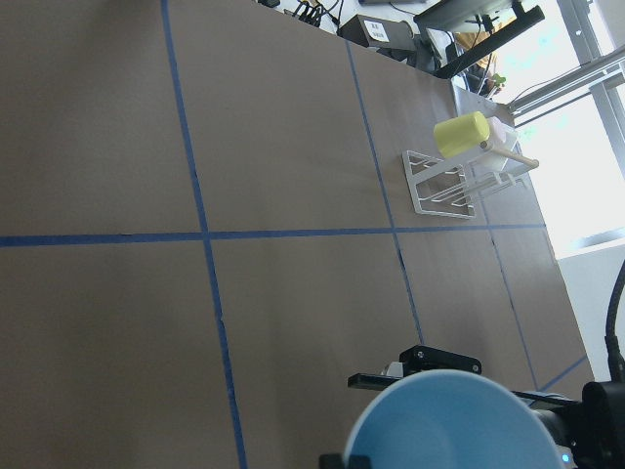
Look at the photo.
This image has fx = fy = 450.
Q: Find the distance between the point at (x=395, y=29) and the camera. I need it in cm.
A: Approximately 115.8 centimetres.
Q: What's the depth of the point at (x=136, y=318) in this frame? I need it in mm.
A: Depth: 470 millimetres.
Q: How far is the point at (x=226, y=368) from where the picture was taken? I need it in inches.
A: I'd estimate 20.6 inches.
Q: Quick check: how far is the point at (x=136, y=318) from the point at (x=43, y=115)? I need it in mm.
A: approx 228 millimetres
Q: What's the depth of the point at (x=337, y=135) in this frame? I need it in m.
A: About 0.796 metres.
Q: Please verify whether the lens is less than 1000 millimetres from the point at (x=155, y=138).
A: yes
